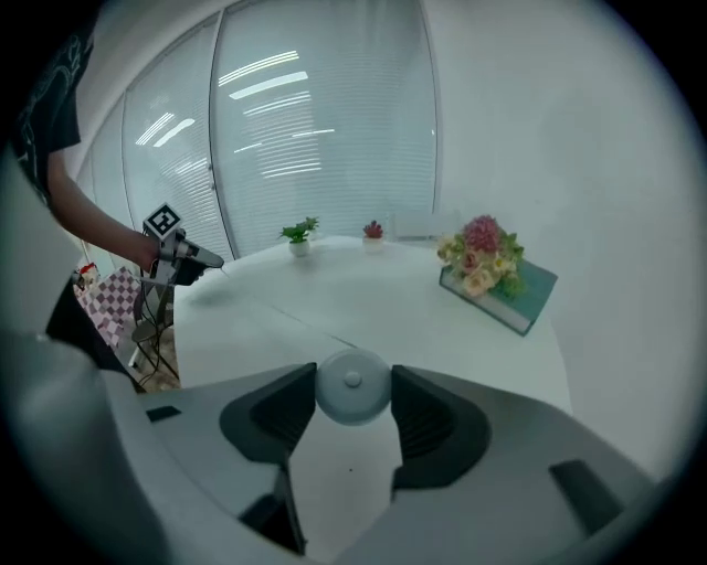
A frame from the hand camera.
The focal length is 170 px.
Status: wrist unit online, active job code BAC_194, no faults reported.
Question: Who's farther from the camera here, pixel (251, 184) or pixel (241, 322)?
Answer: Pixel (251, 184)

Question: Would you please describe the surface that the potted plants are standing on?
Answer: They are standing on a smooth white table with a rounded edge.

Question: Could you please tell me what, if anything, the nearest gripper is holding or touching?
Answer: It is holding a small, round, pale grey object with a raised button-like centre, which looks like a tape measure.

Question: Depth estimate for pixel (268, 249), please. Report lengths in inches. Roughly is fine.
Answer: Around 23 inches

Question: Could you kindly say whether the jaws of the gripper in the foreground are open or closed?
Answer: The jaws are partly open, closed around something between them.

Question: Measured from the camera, is pixel (355, 199) farther than pixel (488, 295)? (yes/no)
Answer: Yes

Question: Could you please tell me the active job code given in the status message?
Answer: BAC_194

Question: Can you see whether pixel (464, 171) or the thin pale tape @ (315, 329) is farther from the camera?
Answer: Pixel (464, 171)

